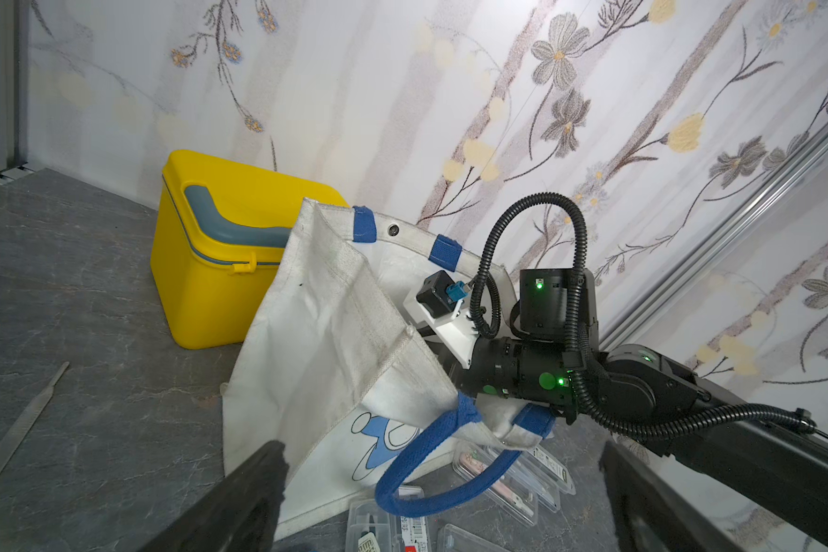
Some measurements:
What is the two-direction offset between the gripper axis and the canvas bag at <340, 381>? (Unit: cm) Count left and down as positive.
[+7.2, +7.2]

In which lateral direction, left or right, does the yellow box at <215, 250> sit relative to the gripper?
left

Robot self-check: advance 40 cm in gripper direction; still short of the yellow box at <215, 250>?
No

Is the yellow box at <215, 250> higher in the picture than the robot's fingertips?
Yes

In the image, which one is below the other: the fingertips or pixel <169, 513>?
Pixel <169, 513>

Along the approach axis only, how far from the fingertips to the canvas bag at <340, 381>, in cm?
10.4

